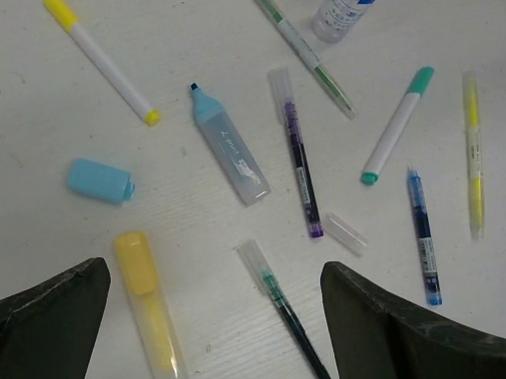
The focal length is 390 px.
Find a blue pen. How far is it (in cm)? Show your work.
Location: (419, 210)
Endpoints: (413, 169), (435, 305)
Apparent size = √((435 - 413)² + (305 - 169)²) = 138 px
Physical size ≈ 11.8 cm
Distance = focal length × physical size / apparent size = 390 × 11.8 / 138 = 33.3 cm
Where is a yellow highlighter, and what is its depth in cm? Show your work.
Location: (133, 251)
Endpoints: (135, 318), (167, 308)
Apparent size = √((167 - 135)² + (318 - 308)²) = 34 px
Physical size ≈ 2.3 cm
Distance = focal length × physical size / apparent size = 390 × 2.3 / 34 = 26.4 cm
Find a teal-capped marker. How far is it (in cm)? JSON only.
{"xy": [399, 121], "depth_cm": 33.8}
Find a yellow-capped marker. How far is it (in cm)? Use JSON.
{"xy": [56, 6], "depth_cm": 28.8}
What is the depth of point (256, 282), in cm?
30.6
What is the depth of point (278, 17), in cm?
32.7
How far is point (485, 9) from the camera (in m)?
0.373
